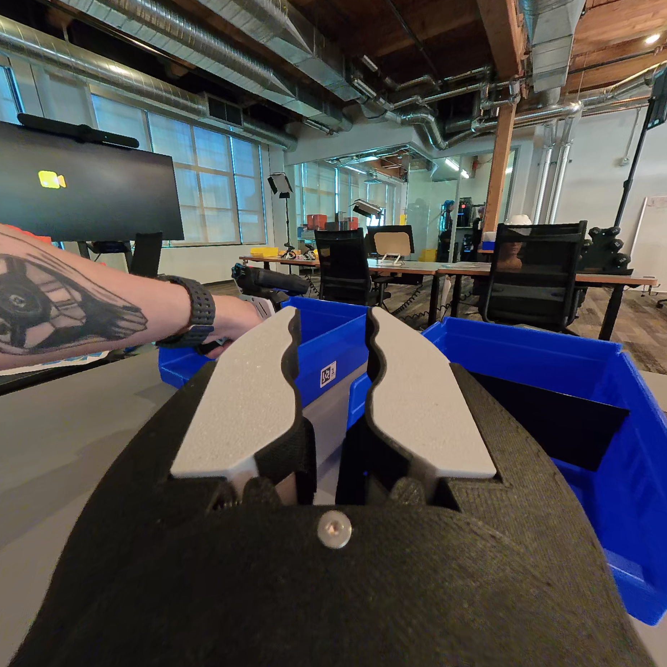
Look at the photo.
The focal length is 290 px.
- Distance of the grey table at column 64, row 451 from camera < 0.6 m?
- Yes
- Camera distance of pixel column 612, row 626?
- About 0.044 m
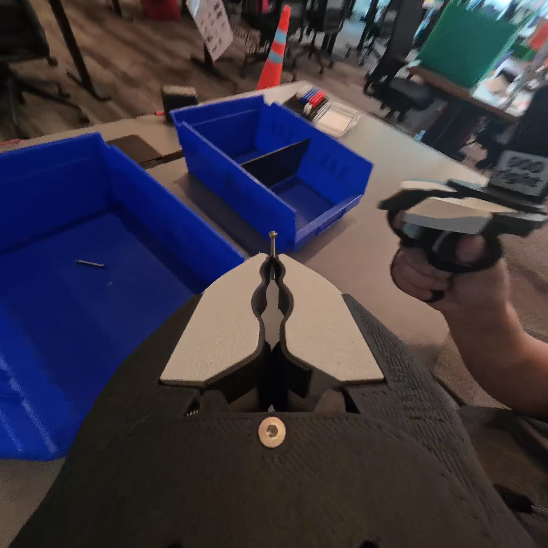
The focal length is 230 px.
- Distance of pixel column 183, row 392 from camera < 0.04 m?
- No
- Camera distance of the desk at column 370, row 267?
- About 0.404 m
